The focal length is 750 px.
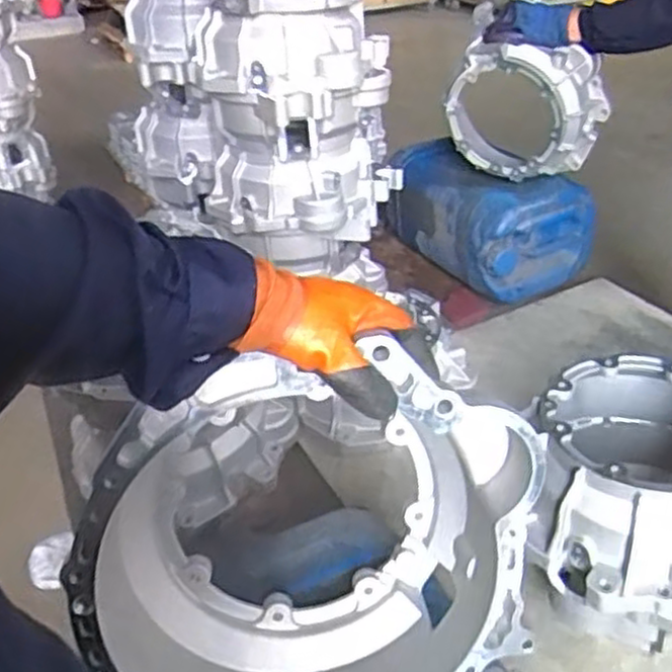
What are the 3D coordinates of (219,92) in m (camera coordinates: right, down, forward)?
(-0.205, -0.426, 1.292)

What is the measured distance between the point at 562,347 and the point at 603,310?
0.167 meters

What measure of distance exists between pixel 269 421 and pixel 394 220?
806 millimetres

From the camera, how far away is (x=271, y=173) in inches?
54.38

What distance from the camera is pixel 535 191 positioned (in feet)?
5.018

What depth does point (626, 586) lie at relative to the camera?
81.8 centimetres

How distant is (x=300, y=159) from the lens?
1.368m

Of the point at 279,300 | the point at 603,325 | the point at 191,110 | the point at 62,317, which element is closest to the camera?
the point at 62,317

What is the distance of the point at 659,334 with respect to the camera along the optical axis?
142.7 centimetres

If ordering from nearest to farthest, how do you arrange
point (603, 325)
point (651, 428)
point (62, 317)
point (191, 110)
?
point (62, 317), point (651, 428), point (603, 325), point (191, 110)

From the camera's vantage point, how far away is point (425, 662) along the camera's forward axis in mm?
631

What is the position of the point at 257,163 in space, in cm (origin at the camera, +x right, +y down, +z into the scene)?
(-14.7, -32.5, 139.4)

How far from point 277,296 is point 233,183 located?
38.53 inches

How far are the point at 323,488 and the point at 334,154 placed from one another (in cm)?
60.7

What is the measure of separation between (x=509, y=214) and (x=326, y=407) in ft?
1.817

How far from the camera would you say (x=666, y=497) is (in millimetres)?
785

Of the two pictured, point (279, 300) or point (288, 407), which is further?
point (288, 407)

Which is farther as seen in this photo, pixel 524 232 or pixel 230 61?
pixel 524 232

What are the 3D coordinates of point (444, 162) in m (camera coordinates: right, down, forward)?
(0.249, -0.398, 1.681)

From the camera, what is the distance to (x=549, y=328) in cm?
149.5

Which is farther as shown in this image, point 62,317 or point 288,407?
point 288,407

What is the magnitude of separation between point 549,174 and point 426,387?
1136 mm

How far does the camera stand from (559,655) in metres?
0.925
